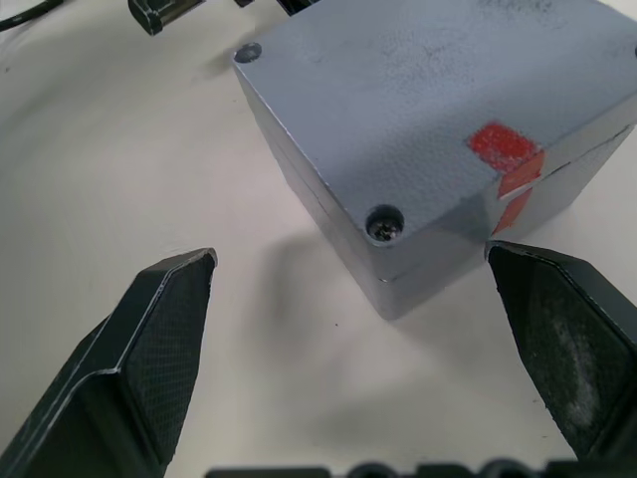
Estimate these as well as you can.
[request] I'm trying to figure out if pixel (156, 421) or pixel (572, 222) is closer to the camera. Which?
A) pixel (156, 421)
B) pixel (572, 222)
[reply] A
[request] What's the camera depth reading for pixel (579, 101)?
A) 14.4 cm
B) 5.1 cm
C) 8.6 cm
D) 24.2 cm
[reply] C
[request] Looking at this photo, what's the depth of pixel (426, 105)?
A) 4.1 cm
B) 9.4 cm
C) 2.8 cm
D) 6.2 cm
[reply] B
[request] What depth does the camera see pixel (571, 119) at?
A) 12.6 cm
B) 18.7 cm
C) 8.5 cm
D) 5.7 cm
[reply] C
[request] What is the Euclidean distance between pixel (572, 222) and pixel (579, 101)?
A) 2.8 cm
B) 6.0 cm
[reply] B
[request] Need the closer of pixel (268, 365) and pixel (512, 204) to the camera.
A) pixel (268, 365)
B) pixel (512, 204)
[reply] B
